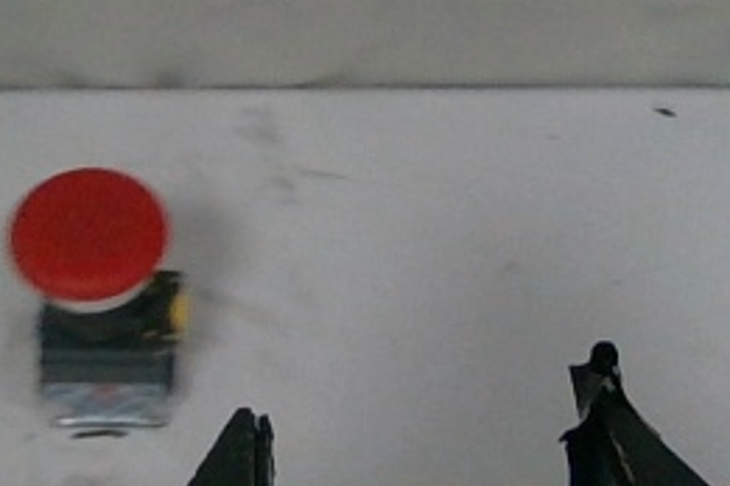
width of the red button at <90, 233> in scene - 36 millimeters
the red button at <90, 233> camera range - 261 millimeters
